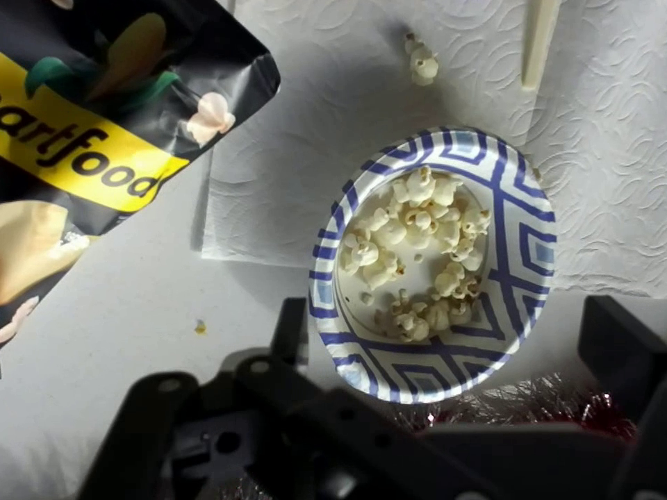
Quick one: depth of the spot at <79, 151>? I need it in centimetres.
16.8 centimetres
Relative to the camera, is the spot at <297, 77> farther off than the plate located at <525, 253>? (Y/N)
N
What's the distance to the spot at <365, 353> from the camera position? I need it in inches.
10.6 inches
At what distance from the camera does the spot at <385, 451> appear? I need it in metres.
0.082 metres
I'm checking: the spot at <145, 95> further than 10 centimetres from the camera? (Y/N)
Y
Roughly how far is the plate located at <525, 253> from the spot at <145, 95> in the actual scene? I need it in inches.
8.5 inches
